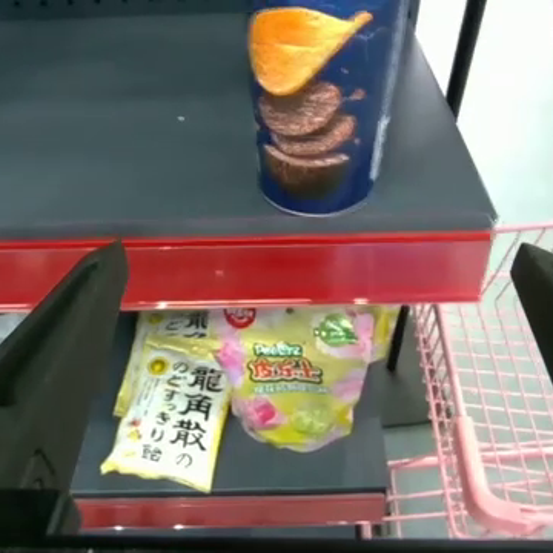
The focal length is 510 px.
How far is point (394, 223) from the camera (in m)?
0.27
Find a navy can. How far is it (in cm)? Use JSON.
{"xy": [323, 45], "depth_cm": 20.4}
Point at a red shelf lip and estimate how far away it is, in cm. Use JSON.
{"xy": [375, 268], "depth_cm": 27.3}
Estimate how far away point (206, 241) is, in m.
0.27
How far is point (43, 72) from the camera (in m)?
0.41
